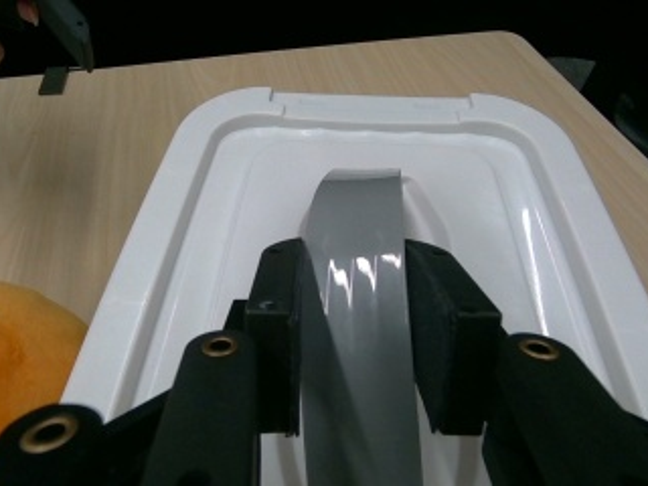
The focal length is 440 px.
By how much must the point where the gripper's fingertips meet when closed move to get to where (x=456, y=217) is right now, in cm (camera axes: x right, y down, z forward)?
(4.7, -1.9, 6.1)

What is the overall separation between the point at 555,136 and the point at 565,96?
0.320 m

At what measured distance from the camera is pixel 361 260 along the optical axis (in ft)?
0.324

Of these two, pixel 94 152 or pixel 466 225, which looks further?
pixel 94 152

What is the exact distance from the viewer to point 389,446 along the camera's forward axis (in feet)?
0.268

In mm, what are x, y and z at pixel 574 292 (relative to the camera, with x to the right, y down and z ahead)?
(81, 16, 145)

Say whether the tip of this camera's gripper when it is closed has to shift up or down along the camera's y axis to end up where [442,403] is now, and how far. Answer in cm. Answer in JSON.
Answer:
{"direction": "down", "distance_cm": 2.0}

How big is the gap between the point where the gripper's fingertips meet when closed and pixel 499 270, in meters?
0.076

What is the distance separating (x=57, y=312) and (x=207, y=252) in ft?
0.300

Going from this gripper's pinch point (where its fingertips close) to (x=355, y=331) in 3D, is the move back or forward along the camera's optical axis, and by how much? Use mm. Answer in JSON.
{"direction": "back", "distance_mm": 23}

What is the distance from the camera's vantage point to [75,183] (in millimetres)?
342

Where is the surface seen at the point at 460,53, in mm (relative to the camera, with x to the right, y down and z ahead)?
(153, -212, 496)

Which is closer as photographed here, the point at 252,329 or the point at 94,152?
the point at 252,329

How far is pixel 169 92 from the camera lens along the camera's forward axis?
423 millimetres

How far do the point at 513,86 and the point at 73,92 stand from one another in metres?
0.441

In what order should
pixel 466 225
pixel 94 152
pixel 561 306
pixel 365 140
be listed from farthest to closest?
pixel 94 152 → pixel 365 140 → pixel 466 225 → pixel 561 306

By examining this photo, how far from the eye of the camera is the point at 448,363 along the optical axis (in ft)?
0.249

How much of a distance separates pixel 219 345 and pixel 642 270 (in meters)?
0.351

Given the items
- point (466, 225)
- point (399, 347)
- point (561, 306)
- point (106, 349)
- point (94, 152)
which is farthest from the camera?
point (94, 152)

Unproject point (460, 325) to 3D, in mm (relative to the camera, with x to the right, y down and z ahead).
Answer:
(23, 14, 73)

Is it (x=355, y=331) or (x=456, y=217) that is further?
(x=456, y=217)

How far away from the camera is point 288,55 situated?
1.553 ft

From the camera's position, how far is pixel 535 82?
0.469 metres

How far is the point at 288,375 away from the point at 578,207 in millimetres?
141

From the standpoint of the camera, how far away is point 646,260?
1.072 feet

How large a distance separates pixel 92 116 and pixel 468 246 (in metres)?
0.369

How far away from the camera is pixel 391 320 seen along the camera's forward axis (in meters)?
0.091
